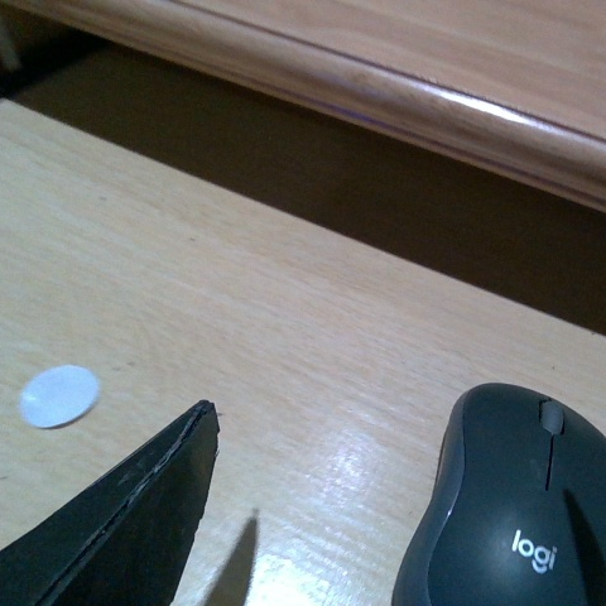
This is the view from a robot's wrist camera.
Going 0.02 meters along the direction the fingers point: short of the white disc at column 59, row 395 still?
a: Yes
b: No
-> a
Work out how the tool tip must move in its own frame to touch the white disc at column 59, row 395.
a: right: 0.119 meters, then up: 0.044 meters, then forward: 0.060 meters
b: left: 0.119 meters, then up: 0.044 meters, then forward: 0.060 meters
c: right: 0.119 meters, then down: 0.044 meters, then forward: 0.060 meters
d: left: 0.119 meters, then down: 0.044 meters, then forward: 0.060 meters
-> d
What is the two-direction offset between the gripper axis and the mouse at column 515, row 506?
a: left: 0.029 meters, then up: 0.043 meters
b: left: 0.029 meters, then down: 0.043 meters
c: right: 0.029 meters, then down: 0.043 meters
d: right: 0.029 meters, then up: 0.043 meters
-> c
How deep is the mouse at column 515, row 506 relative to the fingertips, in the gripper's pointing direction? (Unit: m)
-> 0.013 meters
